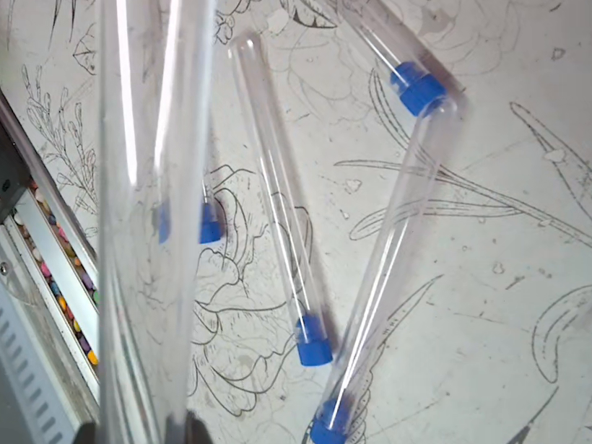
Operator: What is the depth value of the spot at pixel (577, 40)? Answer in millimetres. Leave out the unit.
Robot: 224
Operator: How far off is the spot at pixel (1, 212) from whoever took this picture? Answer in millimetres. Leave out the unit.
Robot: 327
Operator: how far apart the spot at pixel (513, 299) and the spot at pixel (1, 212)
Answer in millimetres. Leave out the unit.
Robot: 318
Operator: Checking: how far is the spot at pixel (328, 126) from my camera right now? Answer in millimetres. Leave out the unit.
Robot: 255
